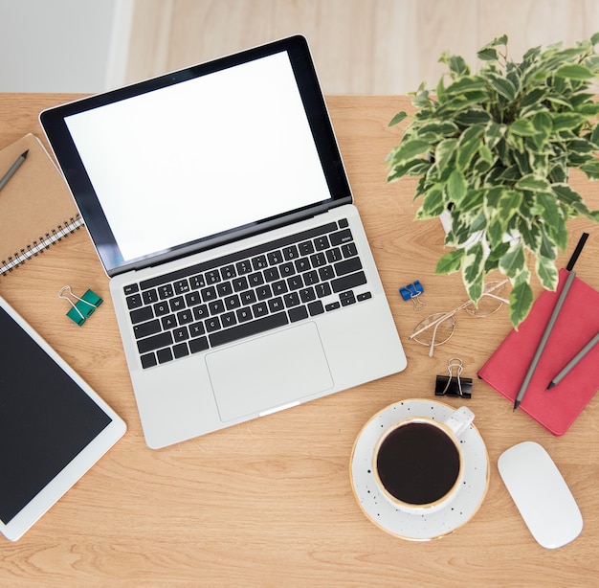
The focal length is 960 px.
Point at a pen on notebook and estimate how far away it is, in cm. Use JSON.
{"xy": [544, 339], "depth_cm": 105.6}
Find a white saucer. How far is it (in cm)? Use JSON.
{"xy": [407, 519], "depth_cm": 100.5}
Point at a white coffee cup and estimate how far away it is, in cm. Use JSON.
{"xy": [421, 462], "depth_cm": 97.2}
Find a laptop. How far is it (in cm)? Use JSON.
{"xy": [227, 239], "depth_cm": 110.4}
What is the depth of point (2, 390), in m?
1.079
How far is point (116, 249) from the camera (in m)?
1.093
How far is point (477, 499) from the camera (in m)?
1.002
